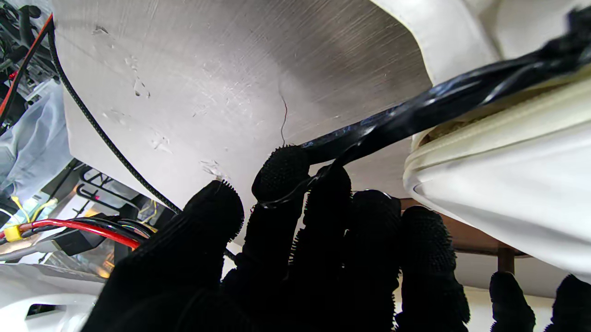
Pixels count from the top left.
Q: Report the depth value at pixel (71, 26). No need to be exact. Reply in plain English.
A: Estimated at 25 cm.
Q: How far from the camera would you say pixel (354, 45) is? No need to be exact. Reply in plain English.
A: The depth is 17 cm.
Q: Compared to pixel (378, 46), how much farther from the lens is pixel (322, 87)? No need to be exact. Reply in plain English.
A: Around 5 cm, I think.
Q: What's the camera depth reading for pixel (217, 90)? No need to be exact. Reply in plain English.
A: Looks like 26 cm.
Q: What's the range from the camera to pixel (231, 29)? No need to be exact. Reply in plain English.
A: 19 cm or so.
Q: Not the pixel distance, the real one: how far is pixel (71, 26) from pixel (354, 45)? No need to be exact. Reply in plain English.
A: Somewhere around 29 cm.
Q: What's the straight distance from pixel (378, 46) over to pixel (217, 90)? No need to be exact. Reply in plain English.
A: It comes to 16 cm.
